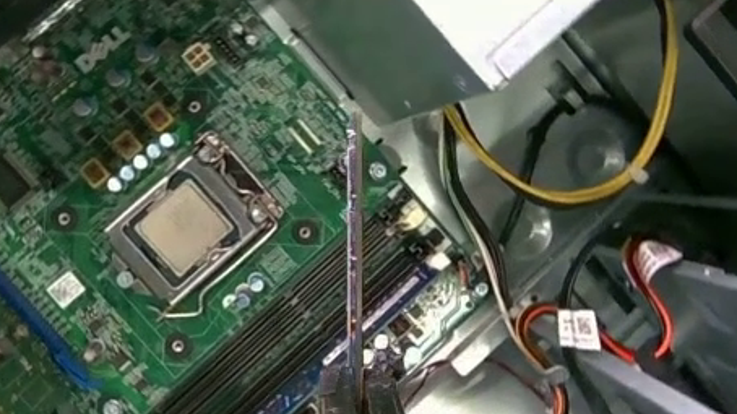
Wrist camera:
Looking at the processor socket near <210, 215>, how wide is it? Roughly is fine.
Approximately 66 mm.

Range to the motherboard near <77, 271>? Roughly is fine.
Approximately 283 mm.

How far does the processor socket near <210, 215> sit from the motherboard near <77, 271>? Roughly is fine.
Approximately 64 mm.

